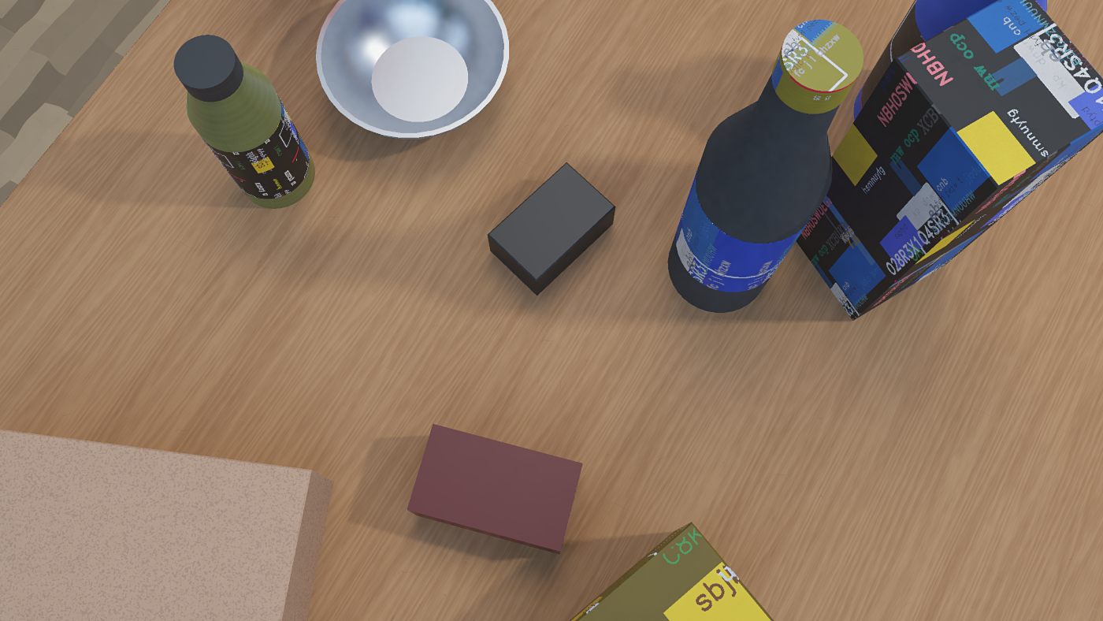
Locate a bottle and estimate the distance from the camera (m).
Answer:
(243, 123), 0.489 m

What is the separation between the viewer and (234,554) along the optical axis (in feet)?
1.544

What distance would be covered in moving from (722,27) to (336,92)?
252mm

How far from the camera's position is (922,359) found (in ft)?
1.815

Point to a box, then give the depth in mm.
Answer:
(950, 149), 392 mm

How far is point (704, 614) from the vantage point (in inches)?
17.47

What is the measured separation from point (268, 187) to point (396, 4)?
148 millimetres

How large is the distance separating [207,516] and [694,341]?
282 mm

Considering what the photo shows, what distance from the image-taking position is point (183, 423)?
54.2 cm

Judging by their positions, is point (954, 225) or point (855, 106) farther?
point (855, 106)

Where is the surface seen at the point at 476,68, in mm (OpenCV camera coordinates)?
(-48, -153, 599)

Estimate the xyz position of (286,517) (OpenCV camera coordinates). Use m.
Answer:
(-0.133, 0.104, 0.476)

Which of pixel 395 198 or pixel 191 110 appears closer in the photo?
pixel 191 110

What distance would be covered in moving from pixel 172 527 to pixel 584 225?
10.67 inches

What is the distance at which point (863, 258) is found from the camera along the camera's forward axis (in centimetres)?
50.9

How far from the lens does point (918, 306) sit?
0.563 metres

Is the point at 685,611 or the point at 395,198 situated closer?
the point at 685,611

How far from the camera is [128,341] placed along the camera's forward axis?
0.557 m

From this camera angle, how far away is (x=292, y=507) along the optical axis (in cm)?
47.7
